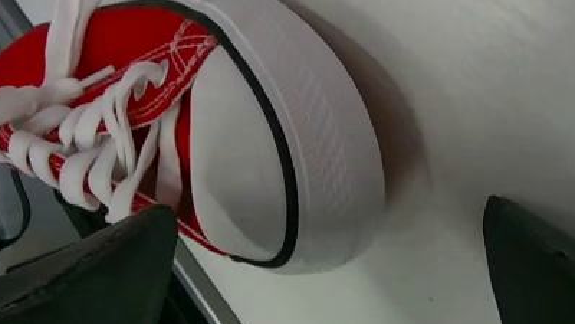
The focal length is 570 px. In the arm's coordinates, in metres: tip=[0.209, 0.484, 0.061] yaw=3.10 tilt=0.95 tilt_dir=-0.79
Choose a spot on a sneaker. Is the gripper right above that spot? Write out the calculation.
Sneaker: at (197, 100)
Spot straight below the gripper: (329, 213)
Gap right in the picture ≈ -0.042 m
Gap up in the picture ≈ 0.026 m
Picture right, in the arm's axes = (cos(yaw), sin(yaw)) = (cos(3.10), sin(3.10)) = (-0.999, 0.042)
Picture up, in the arm's axes = (-sin(yaw), cos(yaw)) = (-0.042, -0.999)
Move = gap right · picture right + gap up · picture up = -0.042 · (-0.999, 0.042) + 0.026 · (-0.042, -0.999) = (0.041, -0.028) m
Target = tip + move = (0.209, 0.484) + (0.041, -0.028) = (0.250, 0.456) m
Distance to move = √(0.041² + (-0.028)²) = 0.050 m
Lined up (within 0.02 m)? 0.050 ≥ 0.02, so no
